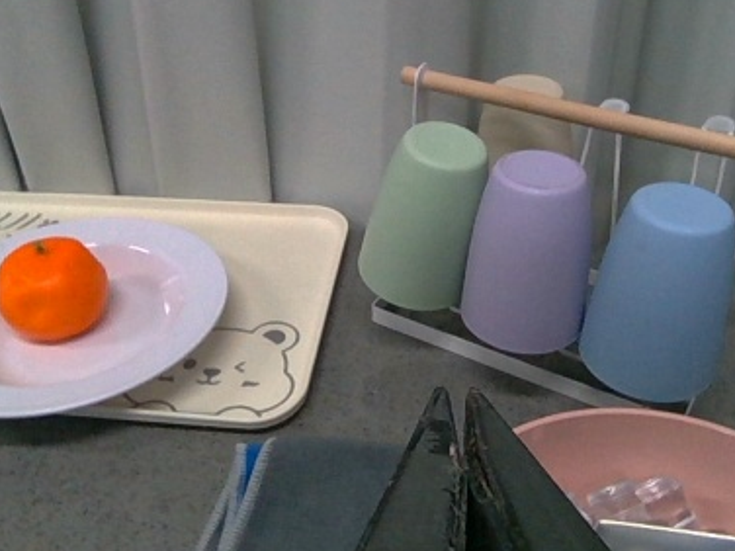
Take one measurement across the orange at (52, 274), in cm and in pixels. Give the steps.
True span ≈ 7.4 cm
Endpoints: (52, 237), (52, 340)
Span in pixels = 340 − 237 = 103 px
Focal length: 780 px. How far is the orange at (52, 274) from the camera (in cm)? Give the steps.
Distance from the camera = focal length × true span ÷ span in pixels = 780 × 7.4 ÷ 103 = 56.0 cm
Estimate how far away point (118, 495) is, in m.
0.445
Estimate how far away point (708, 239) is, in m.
0.388
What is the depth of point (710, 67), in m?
0.603
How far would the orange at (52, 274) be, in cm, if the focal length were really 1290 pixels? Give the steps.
Distance from the camera = focal length × true span ÷ span in pixels = 1290 × 7.4 ÷ 103 = 92.7 cm
